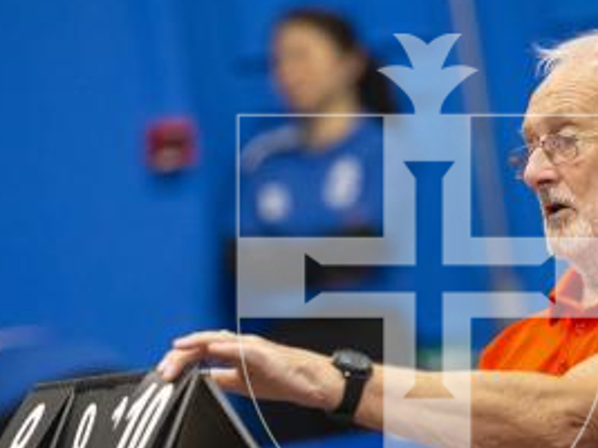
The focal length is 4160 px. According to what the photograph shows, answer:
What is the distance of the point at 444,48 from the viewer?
36.9 ft

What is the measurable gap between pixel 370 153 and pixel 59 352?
1.83m

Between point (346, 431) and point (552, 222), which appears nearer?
point (552, 222)

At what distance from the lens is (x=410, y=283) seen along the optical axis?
7.06 metres

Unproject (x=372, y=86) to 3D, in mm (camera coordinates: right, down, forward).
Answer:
(206, -385, 11616)

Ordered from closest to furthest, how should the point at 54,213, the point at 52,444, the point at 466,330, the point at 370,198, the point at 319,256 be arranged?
the point at 52,444 → the point at 466,330 → the point at 319,256 → the point at 370,198 → the point at 54,213

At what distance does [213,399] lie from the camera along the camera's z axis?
456 centimetres

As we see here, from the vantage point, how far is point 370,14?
13.9 metres

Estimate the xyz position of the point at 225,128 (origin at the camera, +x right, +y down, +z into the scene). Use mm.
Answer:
(-245, -316, 13809)

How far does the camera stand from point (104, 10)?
13726 mm

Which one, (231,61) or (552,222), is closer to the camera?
(552,222)

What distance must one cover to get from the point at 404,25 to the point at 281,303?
6.57m

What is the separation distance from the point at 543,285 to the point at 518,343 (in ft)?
0.87

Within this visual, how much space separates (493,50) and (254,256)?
7.03 m

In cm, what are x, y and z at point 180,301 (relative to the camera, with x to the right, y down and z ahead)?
(-39, 25, 1366)

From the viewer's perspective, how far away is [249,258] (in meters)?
7.01

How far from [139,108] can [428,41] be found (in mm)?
975

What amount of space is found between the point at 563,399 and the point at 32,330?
27.1 feet

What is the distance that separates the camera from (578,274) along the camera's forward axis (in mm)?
5920

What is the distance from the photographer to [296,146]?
11534 millimetres

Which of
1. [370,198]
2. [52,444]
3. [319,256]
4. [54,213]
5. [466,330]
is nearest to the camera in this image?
[52,444]

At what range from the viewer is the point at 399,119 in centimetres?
1071
